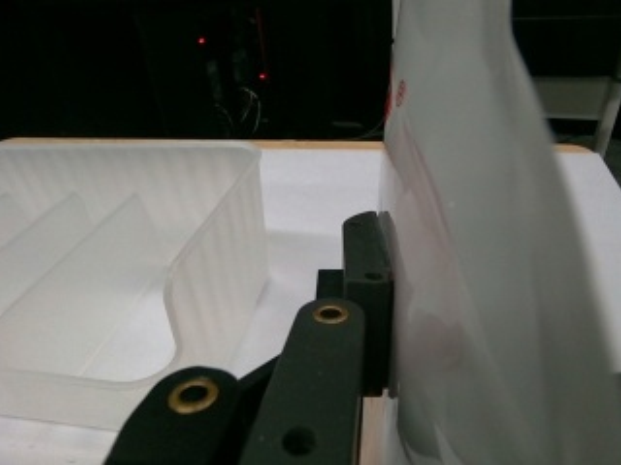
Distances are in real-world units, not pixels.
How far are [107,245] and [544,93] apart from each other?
156.9 cm

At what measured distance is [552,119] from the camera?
4.780ft

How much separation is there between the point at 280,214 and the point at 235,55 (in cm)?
171.2

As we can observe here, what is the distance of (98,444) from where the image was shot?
0.209 meters

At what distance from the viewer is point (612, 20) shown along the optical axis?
1.216 m

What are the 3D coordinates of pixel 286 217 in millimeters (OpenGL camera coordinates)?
(-19, 12, -352)

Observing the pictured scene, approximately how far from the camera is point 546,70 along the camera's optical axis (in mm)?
1372

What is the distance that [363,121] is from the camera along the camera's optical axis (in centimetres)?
184.9

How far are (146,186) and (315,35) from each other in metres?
1.464

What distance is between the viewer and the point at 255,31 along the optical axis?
1861 millimetres

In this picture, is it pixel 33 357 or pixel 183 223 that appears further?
pixel 183 223

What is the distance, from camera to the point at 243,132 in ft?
6.282

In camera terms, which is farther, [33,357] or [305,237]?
[305,237]

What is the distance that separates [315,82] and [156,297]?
1539mm

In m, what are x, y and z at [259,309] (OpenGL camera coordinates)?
(-0.032, -0.048, -0.269)

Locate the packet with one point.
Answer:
[474, 223]

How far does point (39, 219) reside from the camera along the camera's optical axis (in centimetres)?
26.6

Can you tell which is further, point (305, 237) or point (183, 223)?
point (305, 237)

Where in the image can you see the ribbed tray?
(210,194)
